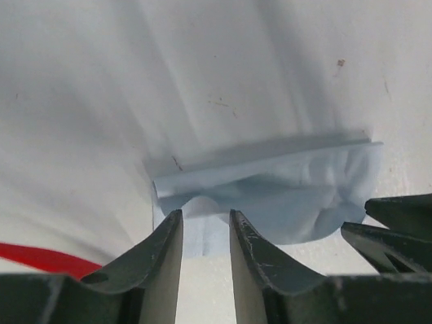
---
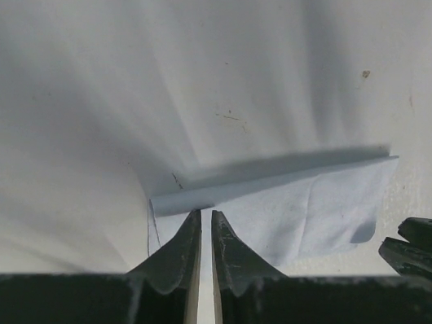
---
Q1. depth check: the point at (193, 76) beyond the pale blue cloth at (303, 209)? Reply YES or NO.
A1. NO.

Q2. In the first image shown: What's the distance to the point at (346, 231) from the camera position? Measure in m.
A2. 0.181 m.

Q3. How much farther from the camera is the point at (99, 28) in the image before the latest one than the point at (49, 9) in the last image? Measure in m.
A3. 0.029 m.

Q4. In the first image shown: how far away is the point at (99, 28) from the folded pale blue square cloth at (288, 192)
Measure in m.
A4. 0.133 m.

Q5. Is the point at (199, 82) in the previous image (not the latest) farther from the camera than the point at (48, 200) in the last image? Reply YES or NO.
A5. YES.

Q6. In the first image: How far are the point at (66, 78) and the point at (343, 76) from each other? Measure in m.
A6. 0.142 m.

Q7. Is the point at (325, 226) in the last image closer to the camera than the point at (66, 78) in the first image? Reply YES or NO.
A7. NO.

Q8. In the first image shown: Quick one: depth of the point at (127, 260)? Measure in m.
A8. 0.088 m.

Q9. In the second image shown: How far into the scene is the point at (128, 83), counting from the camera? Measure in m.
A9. 0.124 m.

